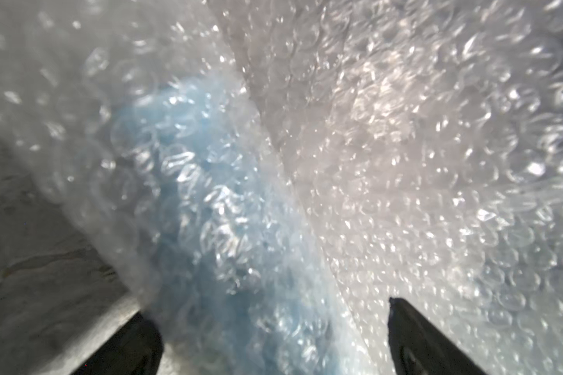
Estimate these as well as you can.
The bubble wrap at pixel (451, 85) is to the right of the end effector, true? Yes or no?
yes

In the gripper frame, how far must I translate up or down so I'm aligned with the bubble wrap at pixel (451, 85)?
3 in up.

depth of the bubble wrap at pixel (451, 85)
I'd estimate 3 in.

